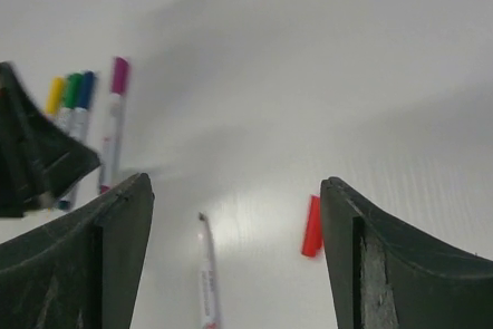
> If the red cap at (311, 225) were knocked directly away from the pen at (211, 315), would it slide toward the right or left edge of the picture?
right
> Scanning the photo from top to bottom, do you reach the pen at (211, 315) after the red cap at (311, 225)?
yes
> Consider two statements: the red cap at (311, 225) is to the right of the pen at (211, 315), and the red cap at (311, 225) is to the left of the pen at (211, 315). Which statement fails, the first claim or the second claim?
the second claim
